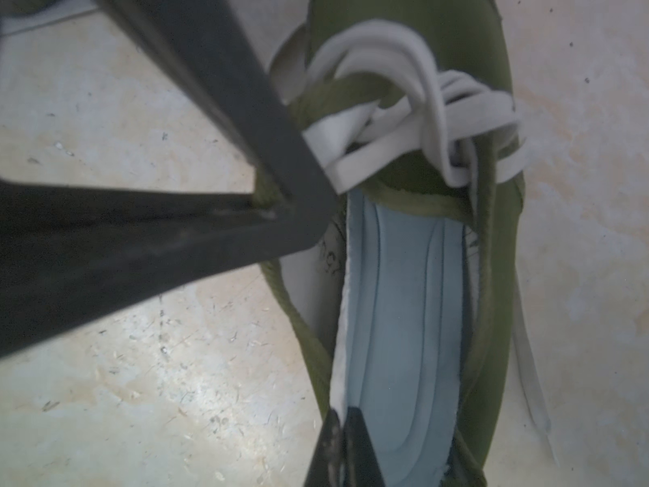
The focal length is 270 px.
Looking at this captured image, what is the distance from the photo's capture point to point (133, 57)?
0.159 metres

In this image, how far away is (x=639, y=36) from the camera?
0.544 ft

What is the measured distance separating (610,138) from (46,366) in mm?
349

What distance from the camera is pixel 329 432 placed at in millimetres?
78

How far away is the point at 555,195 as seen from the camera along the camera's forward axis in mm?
160

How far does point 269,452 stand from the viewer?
0.150 meters

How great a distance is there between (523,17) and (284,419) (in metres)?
0.265

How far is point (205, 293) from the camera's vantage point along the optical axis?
0.504 ft

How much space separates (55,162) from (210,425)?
153mm

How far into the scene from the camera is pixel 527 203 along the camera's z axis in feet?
0.522

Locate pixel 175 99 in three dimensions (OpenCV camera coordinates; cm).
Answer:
(-8.0, -7.2, 15.8)

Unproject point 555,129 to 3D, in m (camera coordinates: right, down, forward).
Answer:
(0.145, -0.066, 0.162)

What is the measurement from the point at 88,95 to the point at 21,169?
0.049m

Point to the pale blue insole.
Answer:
[406,320]

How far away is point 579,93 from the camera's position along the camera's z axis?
16.3 centimetres
